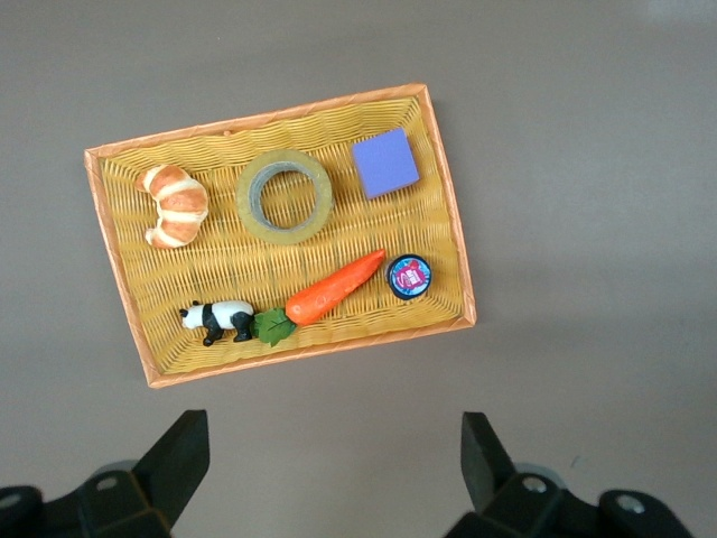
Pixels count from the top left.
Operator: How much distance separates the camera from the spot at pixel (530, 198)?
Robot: 55.7 cm.
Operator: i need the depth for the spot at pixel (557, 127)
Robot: 55.1 cm.
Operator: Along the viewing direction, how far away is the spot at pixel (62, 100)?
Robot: 53.9 cm.
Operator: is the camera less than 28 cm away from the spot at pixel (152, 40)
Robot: No.
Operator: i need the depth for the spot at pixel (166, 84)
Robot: 54.0 cm.
